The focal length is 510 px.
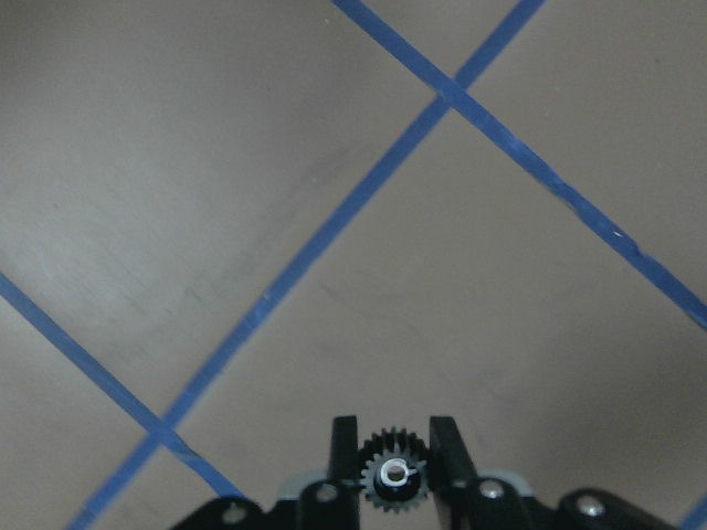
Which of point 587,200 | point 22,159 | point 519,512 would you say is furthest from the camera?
point 22,159

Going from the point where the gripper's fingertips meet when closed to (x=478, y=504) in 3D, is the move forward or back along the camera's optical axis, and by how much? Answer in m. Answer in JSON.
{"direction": "back", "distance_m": 0.053}

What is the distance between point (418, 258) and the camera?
27.0 centimetres

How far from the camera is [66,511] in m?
0.289

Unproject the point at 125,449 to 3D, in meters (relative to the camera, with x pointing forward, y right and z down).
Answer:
(0.285, -0.128, 0.103)

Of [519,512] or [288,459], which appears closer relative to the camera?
[519,512]

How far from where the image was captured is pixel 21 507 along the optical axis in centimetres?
29.1

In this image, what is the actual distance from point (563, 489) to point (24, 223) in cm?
32.6

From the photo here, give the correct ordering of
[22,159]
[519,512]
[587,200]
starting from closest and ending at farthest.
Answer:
[519,512], [587,200], [22,159]

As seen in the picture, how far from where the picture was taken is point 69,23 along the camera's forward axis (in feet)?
0.914

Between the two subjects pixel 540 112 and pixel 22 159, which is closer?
pixel 540 112

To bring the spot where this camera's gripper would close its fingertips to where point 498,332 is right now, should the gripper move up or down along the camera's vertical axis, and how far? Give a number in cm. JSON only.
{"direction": "up", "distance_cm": 2.2}

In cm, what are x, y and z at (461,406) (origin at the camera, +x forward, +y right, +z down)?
(27.1, 5.6, 7.5)

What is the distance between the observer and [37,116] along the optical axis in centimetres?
28.2

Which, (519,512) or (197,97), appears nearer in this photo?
(519,512)

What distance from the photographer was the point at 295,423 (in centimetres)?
27.8

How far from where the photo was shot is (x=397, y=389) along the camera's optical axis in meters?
0.273

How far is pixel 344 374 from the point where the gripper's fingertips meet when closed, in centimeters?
11.6

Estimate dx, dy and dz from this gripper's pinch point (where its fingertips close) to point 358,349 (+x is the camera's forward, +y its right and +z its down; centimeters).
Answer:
(11.4, -1.0, -1.3)

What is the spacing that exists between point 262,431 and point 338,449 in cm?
15.8

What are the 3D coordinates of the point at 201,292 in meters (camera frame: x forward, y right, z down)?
(0.279, -0.084, 0.015)

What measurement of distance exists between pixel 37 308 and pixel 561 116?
301 millimetres

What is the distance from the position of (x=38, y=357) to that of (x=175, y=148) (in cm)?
14.0

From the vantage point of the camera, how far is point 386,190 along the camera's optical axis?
0.270 m

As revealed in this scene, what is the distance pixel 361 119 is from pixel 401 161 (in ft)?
0.100

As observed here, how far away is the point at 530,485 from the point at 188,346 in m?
0.197

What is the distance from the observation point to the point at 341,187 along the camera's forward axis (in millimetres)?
272
